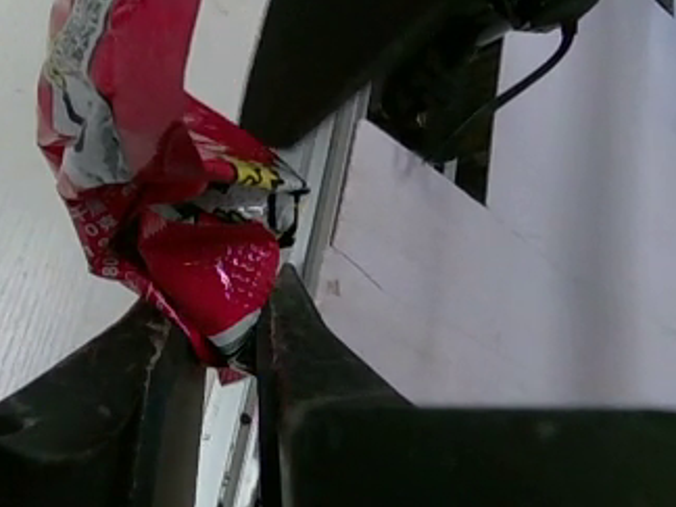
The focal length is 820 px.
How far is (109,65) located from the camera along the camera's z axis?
0.103 meters

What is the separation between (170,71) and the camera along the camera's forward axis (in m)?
0.103

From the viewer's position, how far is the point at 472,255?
531 millimetres

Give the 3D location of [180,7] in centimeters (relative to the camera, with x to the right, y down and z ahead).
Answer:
(-1.9, -3.0, 9.8)

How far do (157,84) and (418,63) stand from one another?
1.478 ft

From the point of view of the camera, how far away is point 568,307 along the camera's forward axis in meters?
0.589

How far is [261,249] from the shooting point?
0.120 m

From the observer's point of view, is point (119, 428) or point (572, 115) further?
point (572, 115)

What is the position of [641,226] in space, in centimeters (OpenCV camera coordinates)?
(24.6, -2.3, 69.0)

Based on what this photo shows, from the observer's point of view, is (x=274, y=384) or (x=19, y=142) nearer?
(x=274, y=384)

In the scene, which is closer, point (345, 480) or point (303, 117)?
point (345, 480)

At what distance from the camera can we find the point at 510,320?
1.772 ft

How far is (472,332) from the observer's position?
0.510m

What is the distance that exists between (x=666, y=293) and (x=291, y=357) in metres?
0.646

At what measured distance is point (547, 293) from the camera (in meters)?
0.575

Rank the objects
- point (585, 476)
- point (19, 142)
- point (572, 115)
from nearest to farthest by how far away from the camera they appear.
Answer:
point (585, 476) < point (19, 142) < point (572, 115)

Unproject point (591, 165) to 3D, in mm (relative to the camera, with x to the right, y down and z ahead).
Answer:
(199, -70, 663)

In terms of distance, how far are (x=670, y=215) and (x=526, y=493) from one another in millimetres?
749

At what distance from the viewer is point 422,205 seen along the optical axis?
1.675ft

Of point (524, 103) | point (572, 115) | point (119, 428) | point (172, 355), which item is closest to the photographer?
point (119, 428)

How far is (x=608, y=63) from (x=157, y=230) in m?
0.691

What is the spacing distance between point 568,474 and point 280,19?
0.135 meters
